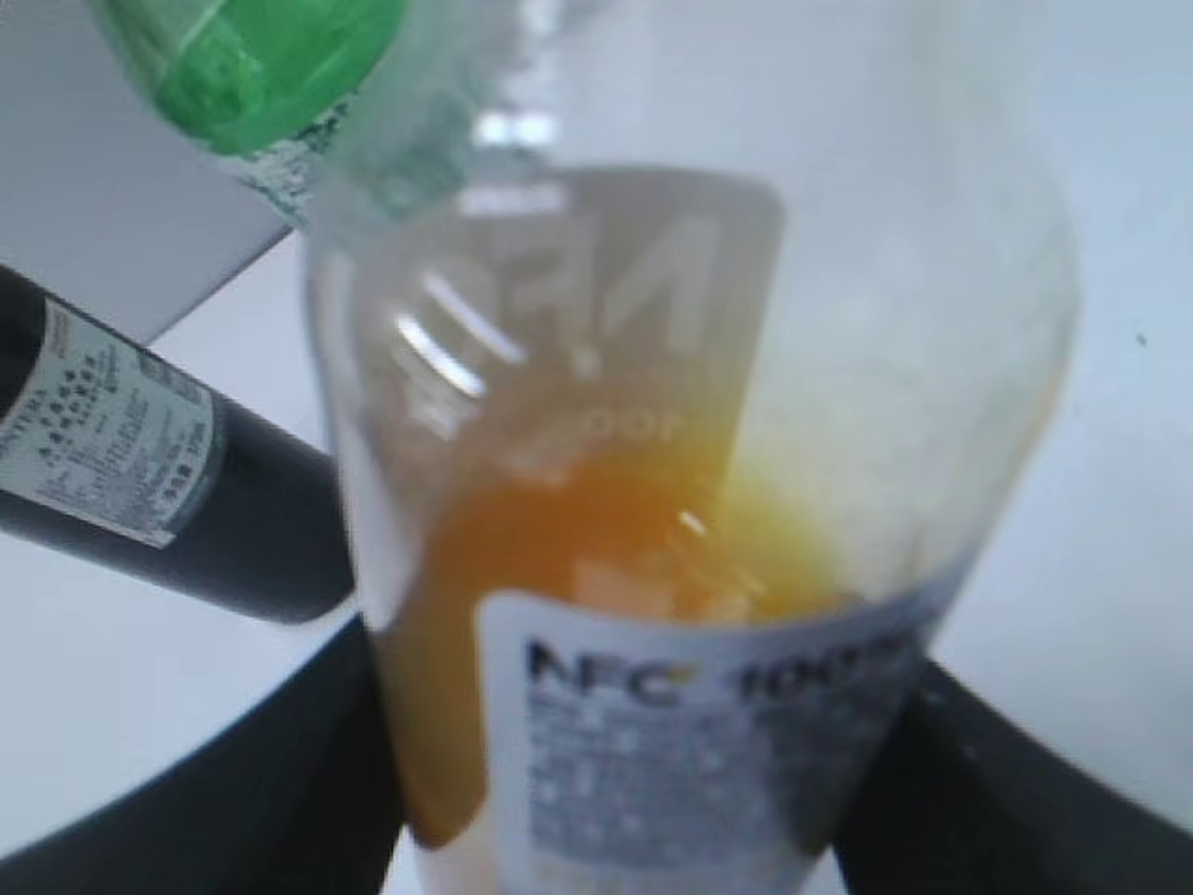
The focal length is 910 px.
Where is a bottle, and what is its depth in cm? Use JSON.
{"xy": [135, 470], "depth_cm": 26.6}
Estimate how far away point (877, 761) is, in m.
0.095
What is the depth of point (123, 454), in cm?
26.2
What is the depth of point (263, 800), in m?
0.073
